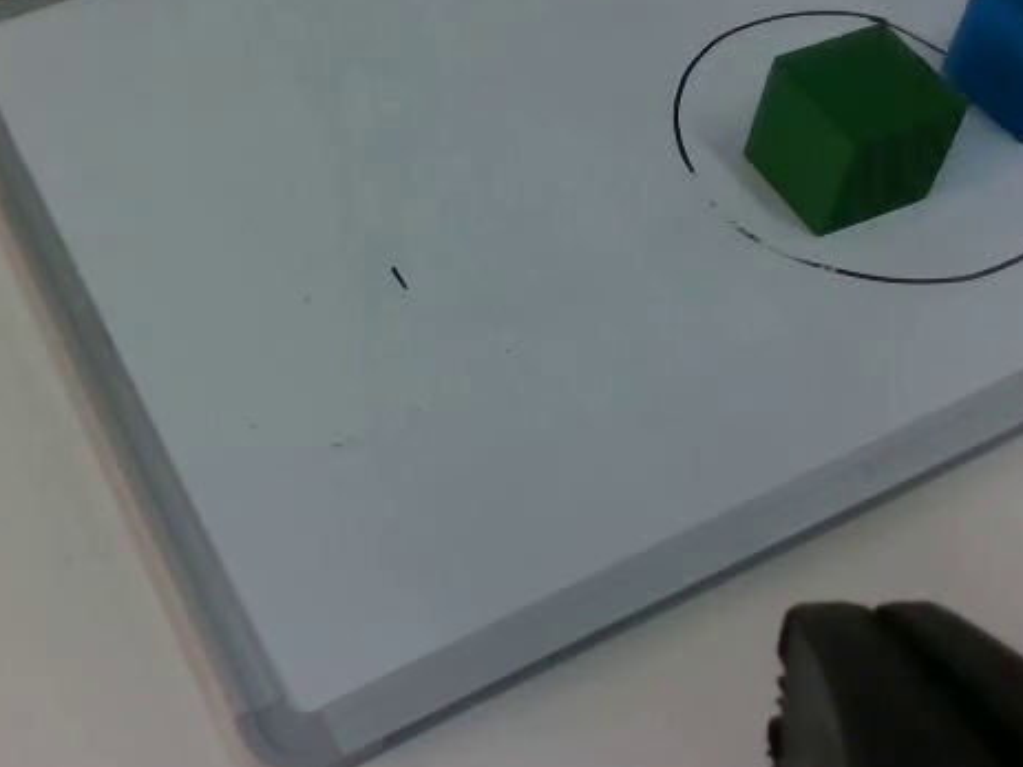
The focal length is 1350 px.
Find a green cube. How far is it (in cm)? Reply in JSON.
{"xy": [856, 122], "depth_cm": 47.2}
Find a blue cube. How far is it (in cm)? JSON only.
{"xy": [988, 67], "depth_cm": 51.4}
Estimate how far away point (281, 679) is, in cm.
40.4
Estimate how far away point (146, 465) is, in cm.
45.6
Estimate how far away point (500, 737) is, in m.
0.393
